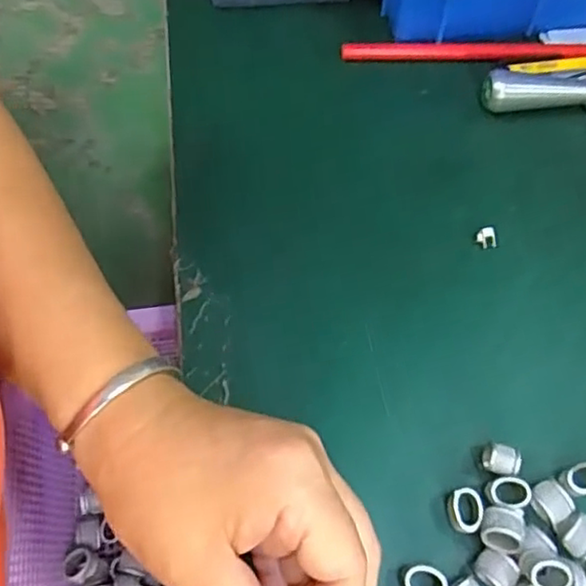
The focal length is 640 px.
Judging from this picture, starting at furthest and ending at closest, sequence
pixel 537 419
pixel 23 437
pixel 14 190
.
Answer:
1. pixel 23 437
2. pixel 537 419
3. pixel 14 190

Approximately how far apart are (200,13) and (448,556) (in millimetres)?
330

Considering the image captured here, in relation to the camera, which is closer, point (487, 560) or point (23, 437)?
point (487, 560)

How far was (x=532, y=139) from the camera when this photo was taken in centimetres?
34.2

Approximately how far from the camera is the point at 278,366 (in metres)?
0.297

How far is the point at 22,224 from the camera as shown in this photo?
24.7 centimetres

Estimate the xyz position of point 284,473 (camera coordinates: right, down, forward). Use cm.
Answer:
(-0.3, 5.8, 20.9)

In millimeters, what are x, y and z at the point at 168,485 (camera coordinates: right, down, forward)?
(-41, 63, 213)

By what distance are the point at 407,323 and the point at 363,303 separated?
0.076 feet

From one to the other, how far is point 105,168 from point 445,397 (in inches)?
44.17

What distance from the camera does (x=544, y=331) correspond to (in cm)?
30.0

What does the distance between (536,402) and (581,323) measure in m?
0.046

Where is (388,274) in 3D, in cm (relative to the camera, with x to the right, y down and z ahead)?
(4.7, -0.9, 31.2)

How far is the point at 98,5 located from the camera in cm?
150.1

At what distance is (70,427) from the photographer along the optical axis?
228mm

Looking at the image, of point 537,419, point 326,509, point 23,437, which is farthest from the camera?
point 23,437

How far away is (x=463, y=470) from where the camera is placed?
0.277 m

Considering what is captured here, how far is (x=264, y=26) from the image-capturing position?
0.388m

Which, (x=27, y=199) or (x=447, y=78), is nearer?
(x=27, y=199)

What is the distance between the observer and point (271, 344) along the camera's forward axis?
30.1 centimetres

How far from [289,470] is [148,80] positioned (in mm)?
1228

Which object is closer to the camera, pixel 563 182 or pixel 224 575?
pixel 224 575

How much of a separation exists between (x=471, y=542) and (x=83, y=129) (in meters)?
1.259
